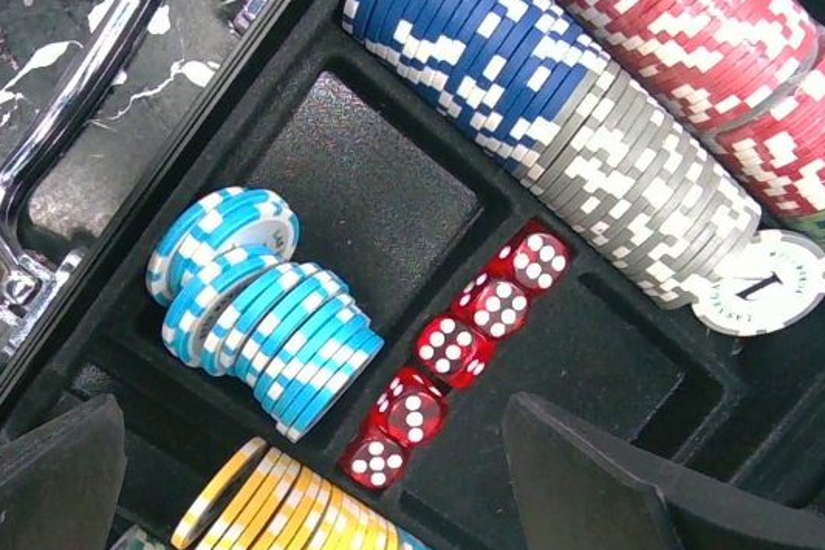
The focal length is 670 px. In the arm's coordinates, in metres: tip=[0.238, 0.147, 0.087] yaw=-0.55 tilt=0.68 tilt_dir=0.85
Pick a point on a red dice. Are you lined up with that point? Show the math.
Red dice: at (452, 350)
Where the gripper would land, going straight down: (301, 370)
Offset right in the image ≈ 0.046 m
Offset up in the image ≈ -0.001 m
Image right, in the arm's axes = (cos(yaw), sin(yaw)) = (cos(-0.55), sin(-0.55)) = (0.853, -0.523)
Image up, in the arm's axes = (-sin(yaw), cos(yaw)) = (0.523, 0.853)
Move = offset right * image right + offset up * image up = 0.046 * (0.853, -0.523) + (-0.001) * (0.523, 0.853) = (0.039, -0.025) m
Target = tip + move = (0.238, 0.147) + (0.039, -0.025) = (0.277, 0.122) m
Length of the move = sqrt(0.039^2 + (-0.025)^2) = 0.046 m
Lined up (within 0.02 m)? 0.046 >= 0.02, so no
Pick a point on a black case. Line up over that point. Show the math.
Black case: at (307, 126)
Where the gripper would land, going straight down: (301, 370)
Offset right in the image ≈ 0.007 m
Offset up in the image ≈ 0.064 m
Image right, in the arm's axes = (cos(yaw), sin(yaw)) = (cos(-0.55), sin(-0.55)) = (0.853, -0.523)
Image up, in the arm's axes = (-sin(yaw), cos(yaw)) = (0.523, 0.853)
Move = offset right * image right + offset up * image up = 0.007 * (0.853, -0.523) + 0.064 * (0.523, 0.853) = (0.039, 0.051) m
Target = tip + move = (0.238, 0.147) + (0.039, 0.051) = (0.277, 0.198) m
Length of the move = sqrt(0.039^2 + 0.051^2) = 0.064 m
Lined up before the move (within 0.02 m)? 0.064 >= 0.02, so no
